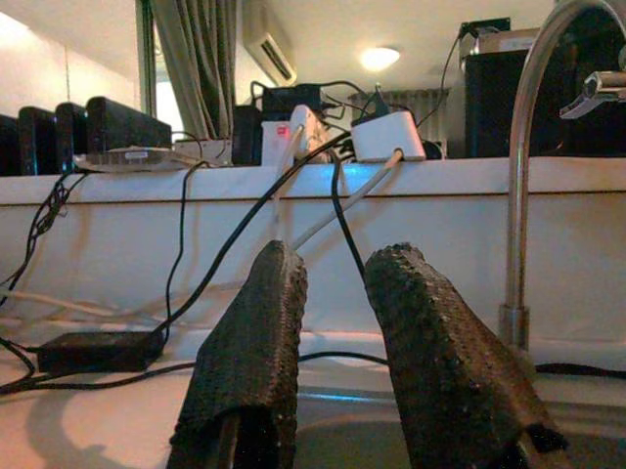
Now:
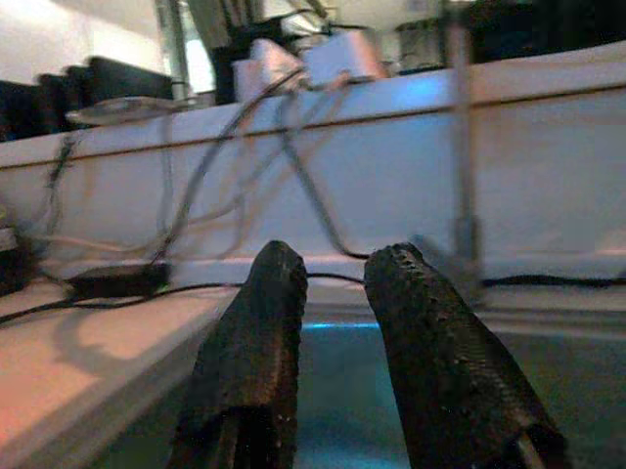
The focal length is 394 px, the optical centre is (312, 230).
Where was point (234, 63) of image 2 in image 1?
[263, 124]
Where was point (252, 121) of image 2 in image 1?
[291, 186]
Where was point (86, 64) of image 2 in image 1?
[84, 104]
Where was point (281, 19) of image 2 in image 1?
[319, 87]
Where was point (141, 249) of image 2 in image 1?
[133, 314]
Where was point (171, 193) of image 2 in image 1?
[181, 255]
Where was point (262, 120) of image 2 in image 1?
[304, 186]
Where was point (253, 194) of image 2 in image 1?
hidden
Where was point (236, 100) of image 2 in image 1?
[262, 161]
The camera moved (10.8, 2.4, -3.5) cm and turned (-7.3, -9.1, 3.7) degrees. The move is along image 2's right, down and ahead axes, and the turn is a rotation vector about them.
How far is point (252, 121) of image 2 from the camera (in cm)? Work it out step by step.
Match in image 1: (291, 186)
Lens distortion: small
Without the rotation = (291, 186) rotated by (7.3, 9.1, -3.7) degrees = (349, 133)
Parallax in x = 349 − 252 = 97 px
Pixels from centre = 349 − 312 = 37 px
Depth = (focal length × move right − pixels from centre × move ahead) ÷ parallax = (394 × 10.8 − 37 × (-3.5)) ÷ 97 = (4255.2 − (-129.5)) ÷ 97 = 4384.7 ÷ 97 = 45.2 cm
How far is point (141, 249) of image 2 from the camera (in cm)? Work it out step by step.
Match in image 1: (133, 314)
Lens distortion: small
Without the rotation = (133, 314) rotated by (7.3, 9.1, -3.7) degrees = (210, 268)
Parallax in x = 210 − 141 = 69 px
Pixels from centre = 210 − 312 = -102 px
Depth = (focal length × move right − pixels from centre × move ahead) ÷ parallax = (394 × 10.8 − (-102) × (-3.5)) ÷ 69 = (4255.2 − 357) ÷ 69 = 3898.2 ÷ 69 = 56.5 cm
